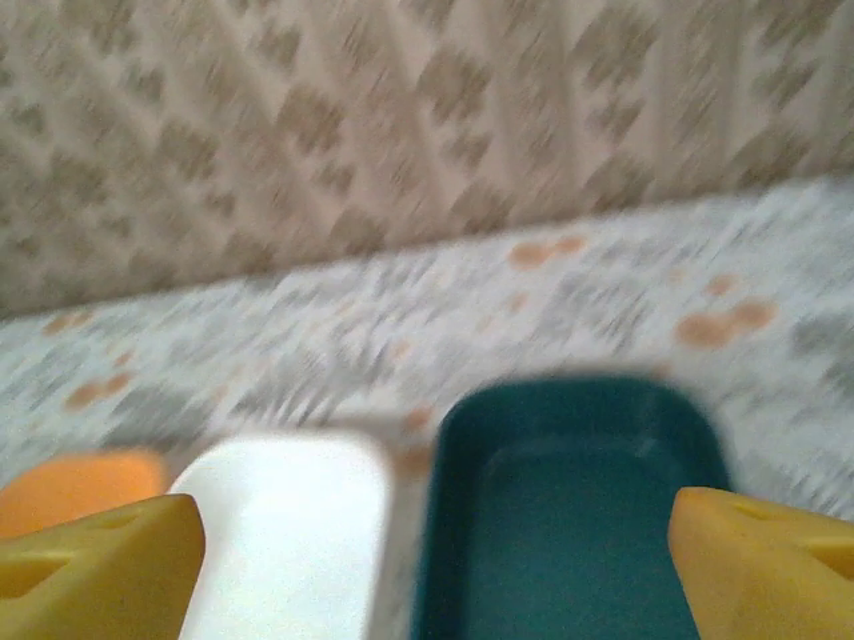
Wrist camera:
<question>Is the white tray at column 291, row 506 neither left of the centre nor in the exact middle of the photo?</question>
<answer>no</answer>
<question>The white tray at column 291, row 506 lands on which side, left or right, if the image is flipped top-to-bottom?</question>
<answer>left</answer>
